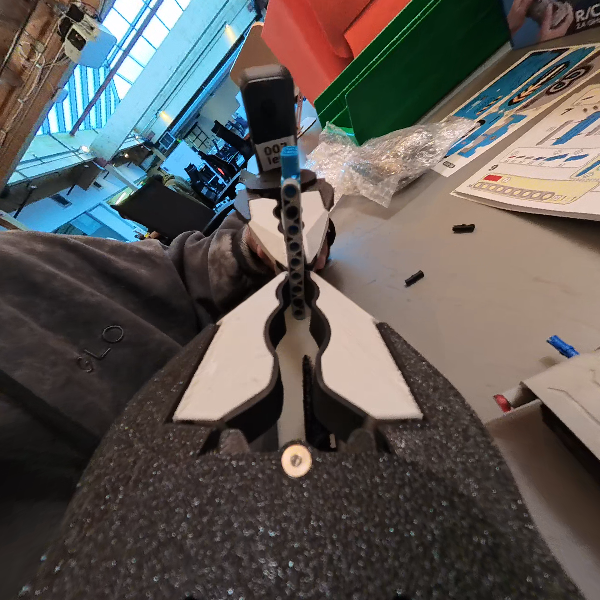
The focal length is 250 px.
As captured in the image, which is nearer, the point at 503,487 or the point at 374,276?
the point at 503,487

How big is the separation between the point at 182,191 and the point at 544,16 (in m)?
3.613

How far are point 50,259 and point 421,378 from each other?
15.94 inches

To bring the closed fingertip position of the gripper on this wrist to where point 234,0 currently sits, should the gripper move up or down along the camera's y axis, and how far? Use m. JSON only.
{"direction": "up", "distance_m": 5.670}

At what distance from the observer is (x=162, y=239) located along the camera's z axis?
4.683 feet

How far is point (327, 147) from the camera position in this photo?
1.375 feet

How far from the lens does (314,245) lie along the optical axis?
17.7cm

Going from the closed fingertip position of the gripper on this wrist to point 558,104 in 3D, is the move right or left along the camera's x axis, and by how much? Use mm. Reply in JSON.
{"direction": "right", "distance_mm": 237}

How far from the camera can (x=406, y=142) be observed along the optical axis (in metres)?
0.284

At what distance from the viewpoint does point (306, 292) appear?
13.0 cm

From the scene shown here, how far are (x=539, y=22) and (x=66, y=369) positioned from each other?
632 millimetres

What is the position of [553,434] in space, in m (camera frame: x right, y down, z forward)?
(0.118, 0.063, 0.117)

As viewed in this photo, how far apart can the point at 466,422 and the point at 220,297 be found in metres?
0.365

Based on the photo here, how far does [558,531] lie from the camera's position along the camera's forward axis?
0.101 metres

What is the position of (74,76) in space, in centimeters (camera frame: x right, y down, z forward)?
(-394.4, -392.2, 440.9)

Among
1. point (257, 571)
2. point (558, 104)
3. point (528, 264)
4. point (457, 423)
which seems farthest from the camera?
point (558, 104)

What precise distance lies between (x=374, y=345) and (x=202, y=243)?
393mm

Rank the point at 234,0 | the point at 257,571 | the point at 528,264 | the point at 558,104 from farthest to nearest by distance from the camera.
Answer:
the point at 234,0, the point at 558,104, the point at 528,264, the point at 257,571

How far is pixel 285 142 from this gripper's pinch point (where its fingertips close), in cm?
16.9

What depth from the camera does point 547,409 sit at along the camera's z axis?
0.338ft

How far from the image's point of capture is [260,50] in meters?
0.832

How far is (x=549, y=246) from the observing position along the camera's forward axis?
0.542 feet

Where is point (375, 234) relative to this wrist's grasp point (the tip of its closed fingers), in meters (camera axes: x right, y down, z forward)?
(0.089, -0.062, 0.143)

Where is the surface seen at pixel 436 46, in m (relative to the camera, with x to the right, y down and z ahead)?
(0.185, -0.342, 0.340)

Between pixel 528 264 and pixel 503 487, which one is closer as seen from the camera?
pixel 503 487

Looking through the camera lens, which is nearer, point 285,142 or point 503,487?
point 503,487

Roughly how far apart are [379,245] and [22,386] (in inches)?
13.96
